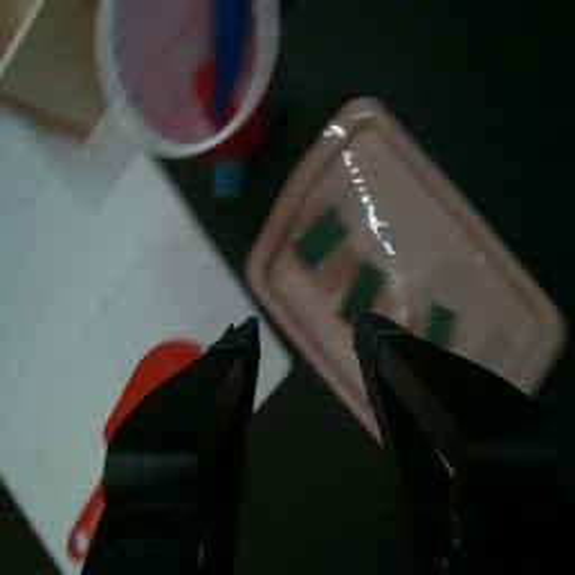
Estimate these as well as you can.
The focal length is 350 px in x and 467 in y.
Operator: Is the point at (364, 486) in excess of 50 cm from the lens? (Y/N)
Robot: N
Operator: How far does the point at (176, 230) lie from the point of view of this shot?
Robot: 30.6 cm
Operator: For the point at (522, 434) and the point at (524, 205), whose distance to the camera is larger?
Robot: The point at (524, 205)
